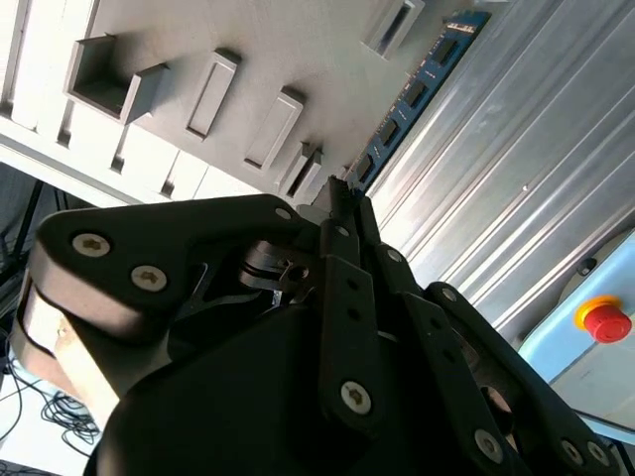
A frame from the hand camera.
the round red button measured width = 27 millimeters
